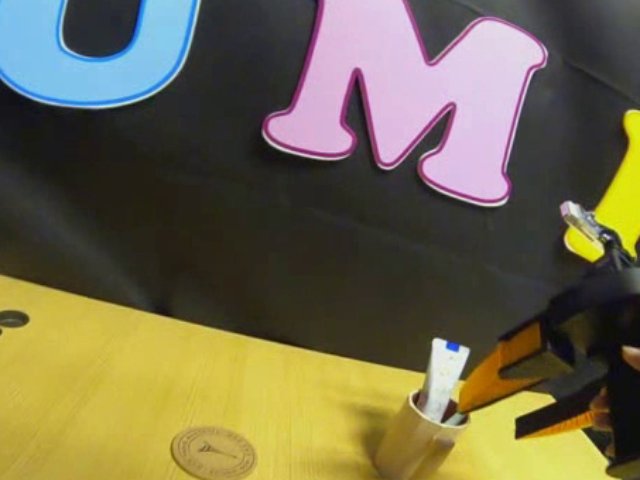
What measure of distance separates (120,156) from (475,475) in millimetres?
637

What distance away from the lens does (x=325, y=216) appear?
2.014 ft

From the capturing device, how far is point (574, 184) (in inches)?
24.73

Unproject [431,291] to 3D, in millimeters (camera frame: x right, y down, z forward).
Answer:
(172, 83, 674)

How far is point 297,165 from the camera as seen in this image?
58.0cm

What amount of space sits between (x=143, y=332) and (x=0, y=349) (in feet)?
0.687

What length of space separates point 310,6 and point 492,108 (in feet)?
0.917

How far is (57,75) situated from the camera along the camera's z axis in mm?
476

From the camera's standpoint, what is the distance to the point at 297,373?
60.6 centimetres

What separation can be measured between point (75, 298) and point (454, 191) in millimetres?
596

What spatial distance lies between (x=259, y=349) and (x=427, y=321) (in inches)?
10.52

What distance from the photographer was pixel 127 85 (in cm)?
49.6

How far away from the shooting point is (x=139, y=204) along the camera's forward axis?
1.895ft

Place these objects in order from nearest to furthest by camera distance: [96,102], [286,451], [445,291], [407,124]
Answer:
1. [286,451]
2. [96,102]
3. [407,124]
4. [445,291]

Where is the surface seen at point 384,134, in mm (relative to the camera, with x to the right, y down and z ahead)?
(89, -154, 573)

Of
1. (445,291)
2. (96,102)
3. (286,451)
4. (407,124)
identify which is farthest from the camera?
(445,291)

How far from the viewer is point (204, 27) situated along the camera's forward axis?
49.5 cm

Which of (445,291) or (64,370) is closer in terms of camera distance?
(64,370)

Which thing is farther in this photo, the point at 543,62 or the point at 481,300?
the point at 481,300

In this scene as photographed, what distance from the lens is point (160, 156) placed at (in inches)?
21.64

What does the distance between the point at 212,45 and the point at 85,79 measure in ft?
0.545

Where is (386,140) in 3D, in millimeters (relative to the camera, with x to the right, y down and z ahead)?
(91, -146, 576)

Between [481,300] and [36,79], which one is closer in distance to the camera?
[36,79]
